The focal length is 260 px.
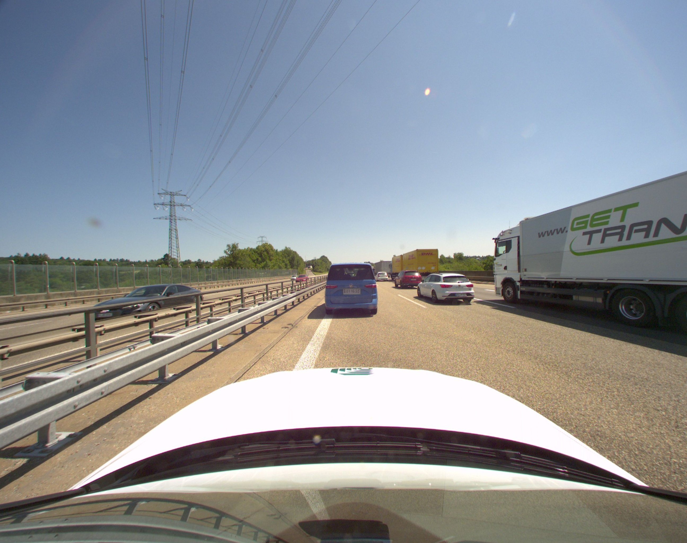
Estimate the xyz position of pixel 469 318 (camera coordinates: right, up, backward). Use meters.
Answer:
(3.89, -1.53, -8.23)

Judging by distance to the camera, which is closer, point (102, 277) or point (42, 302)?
point (42, 302)

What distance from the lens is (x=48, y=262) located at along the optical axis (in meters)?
20.7

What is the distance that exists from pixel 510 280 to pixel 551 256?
3400 mm

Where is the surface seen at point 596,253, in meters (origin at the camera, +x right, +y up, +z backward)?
(7.47, 0.51, -7.75)

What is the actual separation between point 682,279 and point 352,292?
314 inches

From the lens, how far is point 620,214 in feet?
23.1

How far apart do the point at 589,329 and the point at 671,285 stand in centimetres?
250

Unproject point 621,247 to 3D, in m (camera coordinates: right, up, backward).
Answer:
(7.48, 0.60, -7.03)

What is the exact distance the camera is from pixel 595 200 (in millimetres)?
7699

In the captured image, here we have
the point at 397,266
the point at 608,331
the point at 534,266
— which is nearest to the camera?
the point at 608,331

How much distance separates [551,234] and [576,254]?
130 centimetres

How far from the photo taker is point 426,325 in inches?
285

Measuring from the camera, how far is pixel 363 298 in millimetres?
8847

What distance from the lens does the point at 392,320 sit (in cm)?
795

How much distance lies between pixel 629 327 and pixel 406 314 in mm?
5708

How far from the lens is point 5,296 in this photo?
1788 centimetres

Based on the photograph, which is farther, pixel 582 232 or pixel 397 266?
pixel 397 266

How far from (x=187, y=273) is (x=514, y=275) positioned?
41.4 m

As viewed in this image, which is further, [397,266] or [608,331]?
[397,266]

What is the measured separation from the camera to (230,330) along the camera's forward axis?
4.73 m

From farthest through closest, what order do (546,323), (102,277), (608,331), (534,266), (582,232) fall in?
1. (102,277)
2. (534,266)
3. (582,232)
4. (546,323)
5. (608,331)

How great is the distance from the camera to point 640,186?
6.51 m
